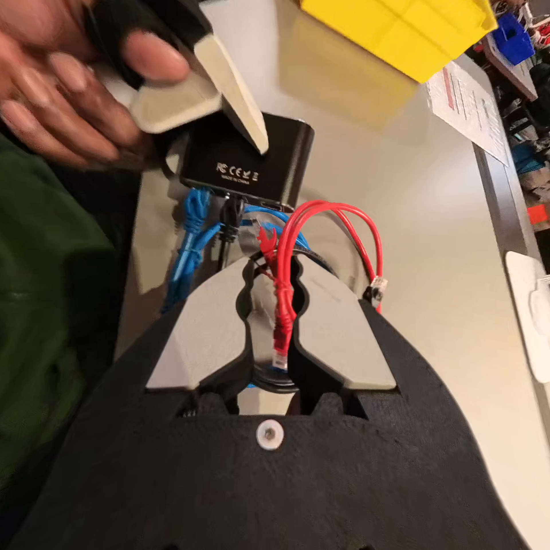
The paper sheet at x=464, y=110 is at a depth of 49.2 cm.
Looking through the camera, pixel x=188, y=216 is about 14.9 cm away.
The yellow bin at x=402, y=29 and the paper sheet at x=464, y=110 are 26.8 cm apart.
